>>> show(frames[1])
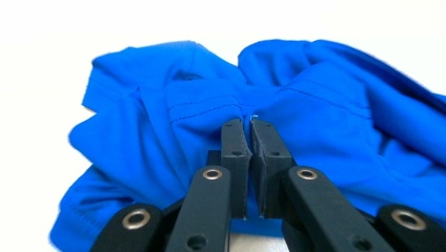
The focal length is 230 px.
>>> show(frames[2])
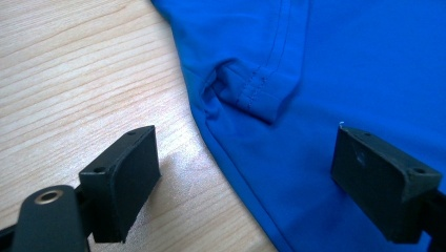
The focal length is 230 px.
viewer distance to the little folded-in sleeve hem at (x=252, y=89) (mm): 116
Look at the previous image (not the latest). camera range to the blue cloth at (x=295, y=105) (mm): 146
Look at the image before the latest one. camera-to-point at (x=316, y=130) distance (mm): 137
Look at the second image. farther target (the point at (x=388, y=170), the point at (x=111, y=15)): point at (x=111, y=15)
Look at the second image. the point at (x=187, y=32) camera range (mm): 136
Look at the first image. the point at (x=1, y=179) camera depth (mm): 138
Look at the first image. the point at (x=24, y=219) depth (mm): 128
